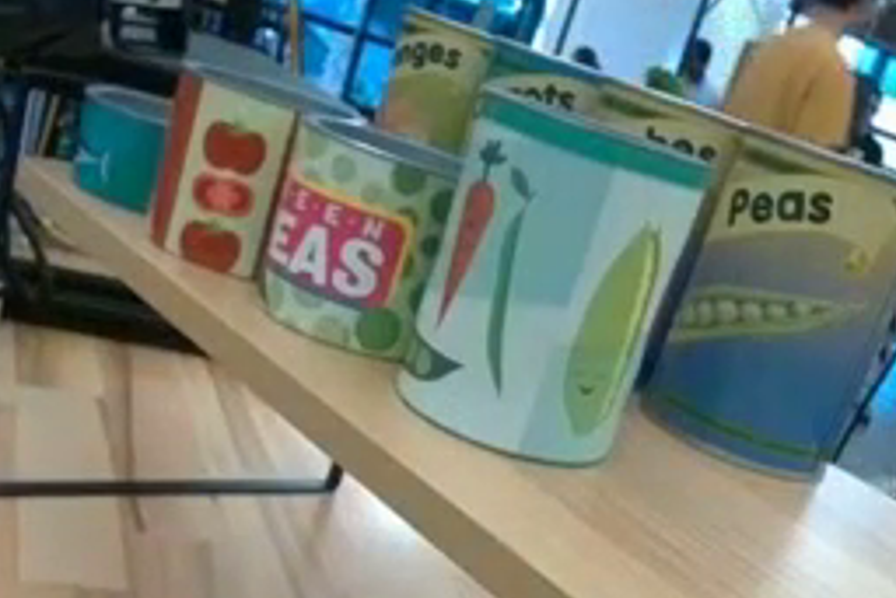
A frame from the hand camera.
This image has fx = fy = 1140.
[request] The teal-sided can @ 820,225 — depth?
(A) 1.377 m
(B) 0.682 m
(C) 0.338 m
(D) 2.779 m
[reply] C
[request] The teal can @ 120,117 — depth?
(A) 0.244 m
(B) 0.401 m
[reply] B
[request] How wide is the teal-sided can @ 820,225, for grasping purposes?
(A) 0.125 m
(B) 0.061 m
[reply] B
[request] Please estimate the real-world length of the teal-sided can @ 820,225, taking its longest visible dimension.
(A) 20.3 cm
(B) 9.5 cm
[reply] B
